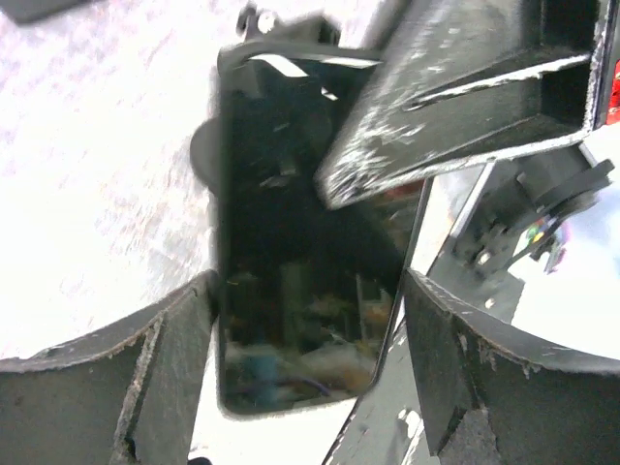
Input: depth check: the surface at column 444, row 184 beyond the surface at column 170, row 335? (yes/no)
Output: Yes
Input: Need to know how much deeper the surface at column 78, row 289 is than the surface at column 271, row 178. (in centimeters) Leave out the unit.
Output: 21.6
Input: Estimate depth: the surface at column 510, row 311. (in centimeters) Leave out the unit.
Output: 44.3
